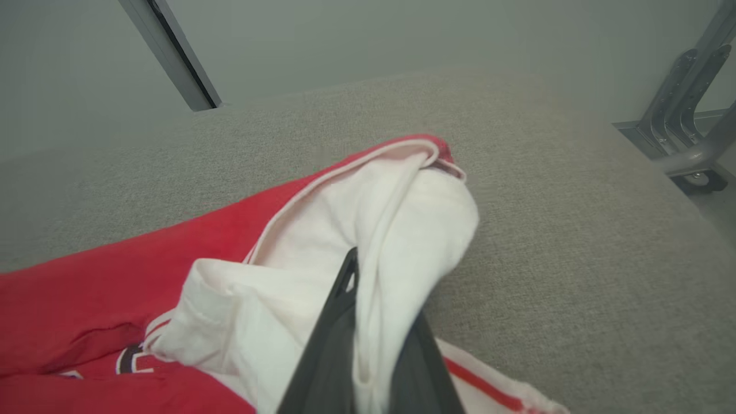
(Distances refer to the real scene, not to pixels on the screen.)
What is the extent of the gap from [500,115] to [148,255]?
272 millimetres

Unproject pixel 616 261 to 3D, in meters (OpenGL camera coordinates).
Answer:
(0.133, -0.017, -0.148)

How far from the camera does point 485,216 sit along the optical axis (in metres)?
0.172

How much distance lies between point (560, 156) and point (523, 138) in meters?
0.029

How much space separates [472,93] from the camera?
0.865 feet

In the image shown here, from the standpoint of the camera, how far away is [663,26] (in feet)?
1.555

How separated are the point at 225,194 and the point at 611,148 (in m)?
0.285

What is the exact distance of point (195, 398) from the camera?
11.6cm

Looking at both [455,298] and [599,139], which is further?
[599,139]

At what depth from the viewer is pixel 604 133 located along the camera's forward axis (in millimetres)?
215

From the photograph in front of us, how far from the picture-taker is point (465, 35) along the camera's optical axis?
0.498 metres

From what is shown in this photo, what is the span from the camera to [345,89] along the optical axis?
0.999 ft

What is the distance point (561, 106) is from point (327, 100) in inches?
8.47

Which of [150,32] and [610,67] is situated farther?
[610,67]

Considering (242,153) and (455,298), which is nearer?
(455,298)

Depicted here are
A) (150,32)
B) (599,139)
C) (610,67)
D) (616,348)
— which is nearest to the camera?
(616,348)

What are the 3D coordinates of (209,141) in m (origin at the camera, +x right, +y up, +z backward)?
(-0.146, 0.081, -0.259)

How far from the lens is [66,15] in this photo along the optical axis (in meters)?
0.435

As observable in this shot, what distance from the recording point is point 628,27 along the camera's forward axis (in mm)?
479

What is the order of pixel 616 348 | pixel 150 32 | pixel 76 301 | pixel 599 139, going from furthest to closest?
pixel 150 32, pixel 599 139, pixel 76 301, pixel 616 348

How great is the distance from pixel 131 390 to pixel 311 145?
0.616ft

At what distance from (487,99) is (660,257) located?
17.8 centimetres

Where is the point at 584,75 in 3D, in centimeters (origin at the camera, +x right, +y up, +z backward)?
(43.3, 30.9, -55.2)
